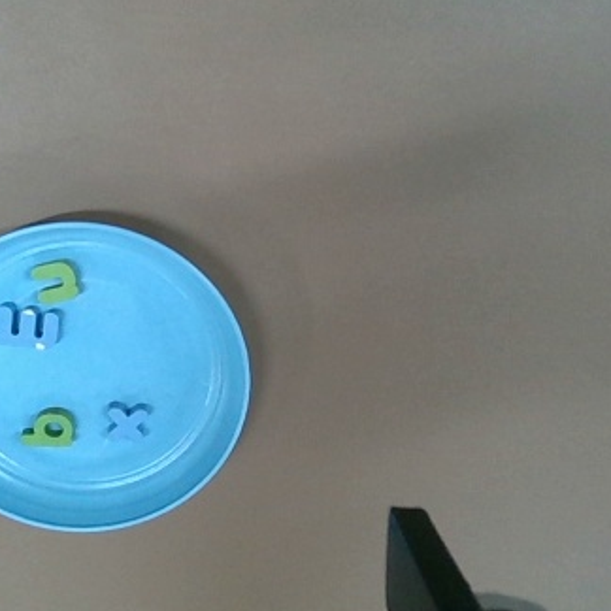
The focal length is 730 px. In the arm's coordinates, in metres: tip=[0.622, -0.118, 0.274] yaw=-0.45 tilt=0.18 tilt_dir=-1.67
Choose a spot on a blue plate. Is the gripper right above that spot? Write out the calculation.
Blue plate: pixel (80, 363)
Spot straight below the gripper: (169, 263)
Error right in the image ~ -0.057 m
Error up in the image ~ -0.065 m
Image right, in the arm's axes = (cos(yaw), sin(yaw)) = (cos(-0.45), sin(-0.45)) = (0.900, -0.435)
Image up, in the arm's axes = (-sin(yaw), cos(yaw)) = (0.435, 0.900)
Move = error right * image right + error up * image up = -0.057 * (0.900, -0.435) + (-0.065) * (0.435, 0.900) = (-0.080, -0.034) m
Target = tip + move = (0.622, -0.118) + (-0.080, -0.034) = (0.542, -0.152) m
Length of the move = sqrt((-0.080)**2 + (-0.034)**2) = 0.087 m
Lined up (within 0.02 m)? 0.087 >= 0.02, so no
